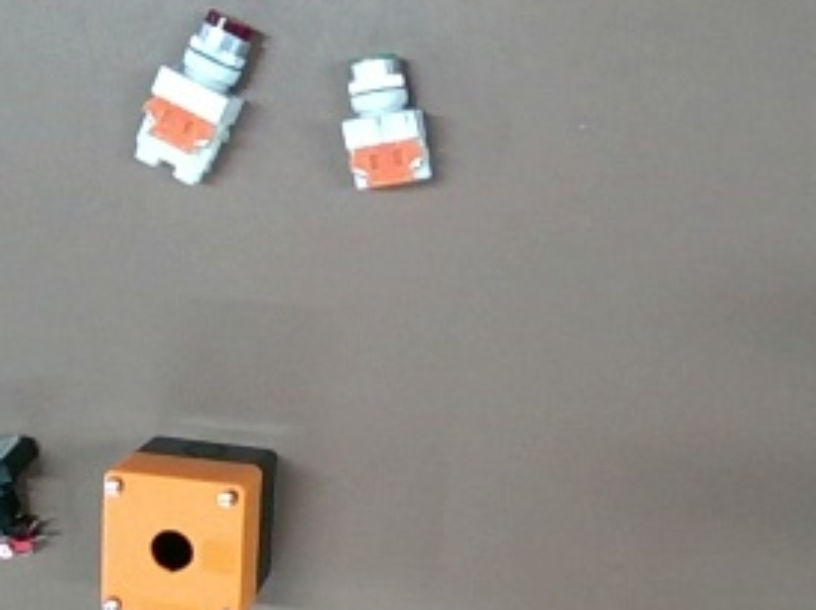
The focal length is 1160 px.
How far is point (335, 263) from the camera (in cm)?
60.6
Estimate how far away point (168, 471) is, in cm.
58.0
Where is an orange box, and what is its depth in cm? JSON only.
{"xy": [189, 504], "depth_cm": 57.3}
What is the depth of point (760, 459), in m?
0.618
